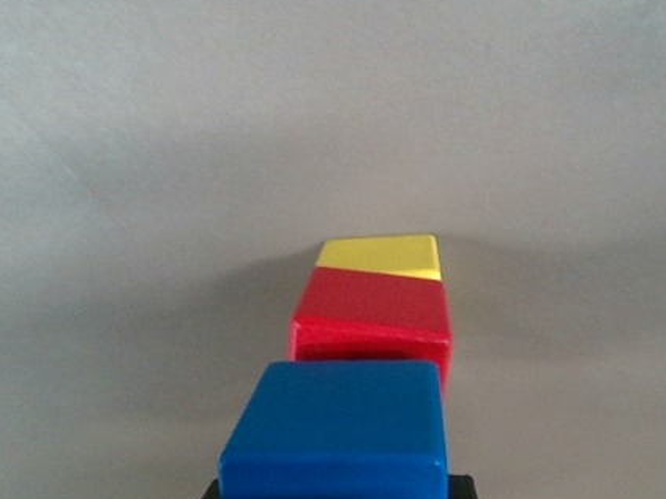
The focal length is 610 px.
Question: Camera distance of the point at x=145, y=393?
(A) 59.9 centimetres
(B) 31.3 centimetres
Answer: (B) 31.3 centimetres

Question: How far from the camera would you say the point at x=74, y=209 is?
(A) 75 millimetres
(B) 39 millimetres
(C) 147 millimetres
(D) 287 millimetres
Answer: (D) 287 millimetres

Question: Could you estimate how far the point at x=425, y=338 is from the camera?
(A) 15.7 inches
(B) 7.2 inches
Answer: (B) 7.2 inches

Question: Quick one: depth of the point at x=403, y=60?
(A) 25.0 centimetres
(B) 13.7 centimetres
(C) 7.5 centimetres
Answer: (A) 25.0 centimetres

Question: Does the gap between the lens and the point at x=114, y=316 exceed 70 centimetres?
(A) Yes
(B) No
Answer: (B) No

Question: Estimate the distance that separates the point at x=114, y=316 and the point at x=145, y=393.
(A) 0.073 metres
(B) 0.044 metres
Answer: (B) 0.044 metres

